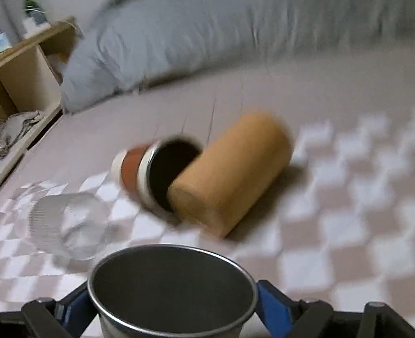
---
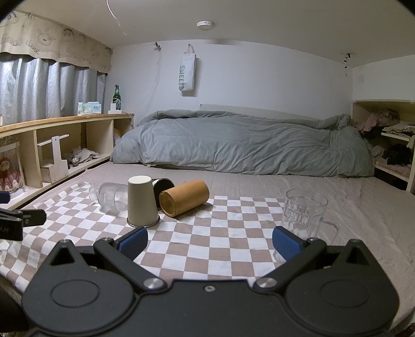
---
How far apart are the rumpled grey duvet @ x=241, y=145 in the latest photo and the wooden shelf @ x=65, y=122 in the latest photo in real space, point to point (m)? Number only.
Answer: 0.993
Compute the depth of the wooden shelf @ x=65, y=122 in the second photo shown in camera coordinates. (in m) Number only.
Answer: 0.688
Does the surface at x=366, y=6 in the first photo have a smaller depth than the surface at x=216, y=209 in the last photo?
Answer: no
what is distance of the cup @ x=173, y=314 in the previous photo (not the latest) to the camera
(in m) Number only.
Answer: 0.144
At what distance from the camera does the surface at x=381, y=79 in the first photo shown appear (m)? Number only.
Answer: 0.580
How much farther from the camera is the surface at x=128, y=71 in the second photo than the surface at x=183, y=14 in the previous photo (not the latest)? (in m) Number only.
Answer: 0.492
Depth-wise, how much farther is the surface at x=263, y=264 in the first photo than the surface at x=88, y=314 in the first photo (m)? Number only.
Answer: 0.135
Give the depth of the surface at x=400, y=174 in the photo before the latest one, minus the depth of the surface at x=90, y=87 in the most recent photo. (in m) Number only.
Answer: -0.891
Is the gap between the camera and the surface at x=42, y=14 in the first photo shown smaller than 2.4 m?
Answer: yes
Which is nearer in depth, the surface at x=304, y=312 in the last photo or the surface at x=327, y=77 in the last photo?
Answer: surface at x=304, y=312 in the last photo
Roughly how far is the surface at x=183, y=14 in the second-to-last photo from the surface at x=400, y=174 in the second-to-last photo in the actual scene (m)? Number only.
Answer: 0.793
